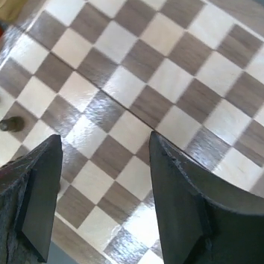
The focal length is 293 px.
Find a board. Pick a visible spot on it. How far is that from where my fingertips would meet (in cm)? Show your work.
Where the fingertips would meet: pixel (105, 141), depth ≈ 14.9 cm
Board: pixel (173, 68), depth ≈ 26.2 cm
Ahead = object depth - fingertip depth = 26.2 - 14.9 = 11.3 cm
Right of the fingertips ≈ 5.8 cm
Down from the fingertips ≈ -4.9 cm
Straight-line distance = √(ahead² + right² + down²) = √(11.3² + 5.8² + (-4.9)²) = 13.6 cm
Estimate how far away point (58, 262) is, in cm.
29.8
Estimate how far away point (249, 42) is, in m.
0.254
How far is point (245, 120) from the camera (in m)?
0.252
